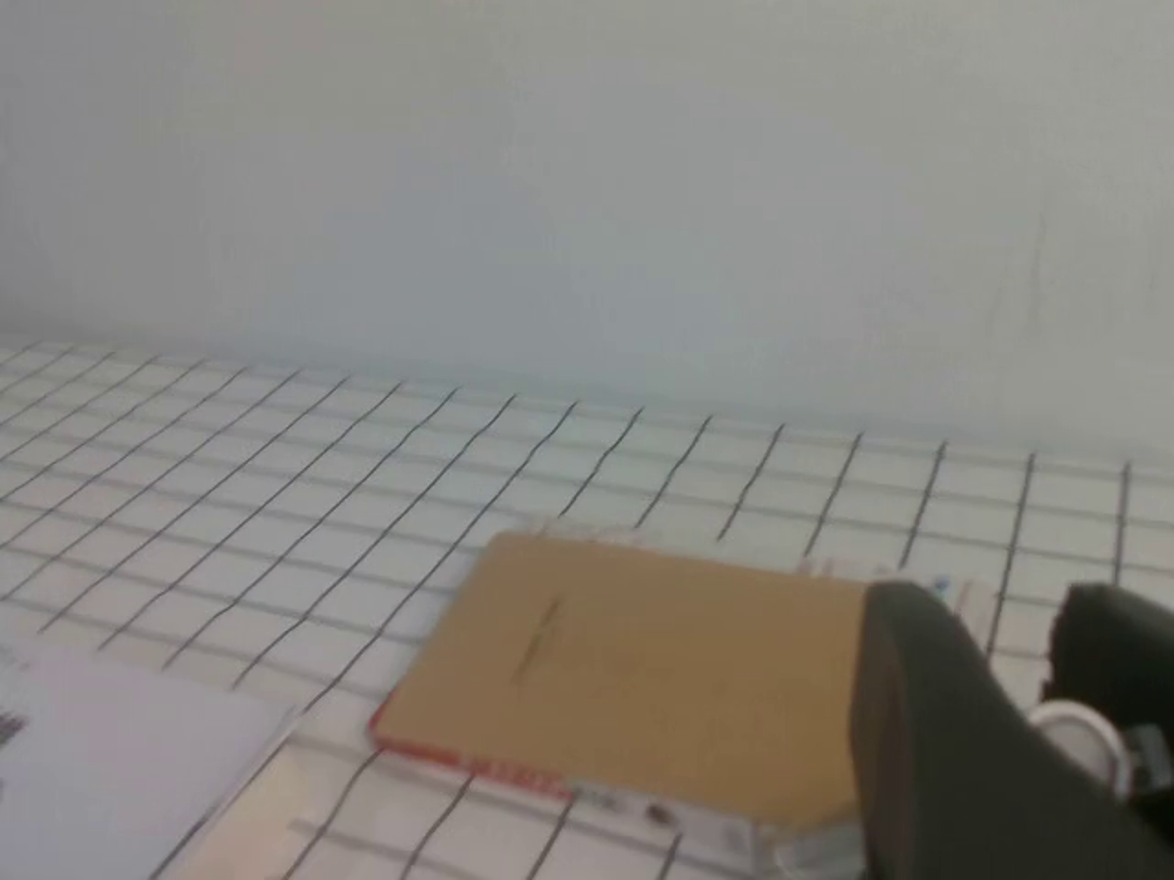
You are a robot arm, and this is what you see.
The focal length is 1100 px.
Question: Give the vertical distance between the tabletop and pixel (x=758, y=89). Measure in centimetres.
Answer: 21.0

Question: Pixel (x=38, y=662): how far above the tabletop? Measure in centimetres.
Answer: 4.2

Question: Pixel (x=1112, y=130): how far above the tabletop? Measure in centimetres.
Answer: 18.5

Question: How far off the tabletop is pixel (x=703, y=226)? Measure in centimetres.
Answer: 13.0

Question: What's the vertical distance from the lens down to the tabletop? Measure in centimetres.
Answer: 36.1

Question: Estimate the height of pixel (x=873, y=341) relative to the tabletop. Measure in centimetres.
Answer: 6.1

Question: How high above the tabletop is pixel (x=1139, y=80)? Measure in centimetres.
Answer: 20.9

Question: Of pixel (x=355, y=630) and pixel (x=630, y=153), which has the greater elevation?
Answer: pixel (x=630, y=153)

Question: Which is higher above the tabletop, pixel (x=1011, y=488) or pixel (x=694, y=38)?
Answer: pixel (x=694, y=38)

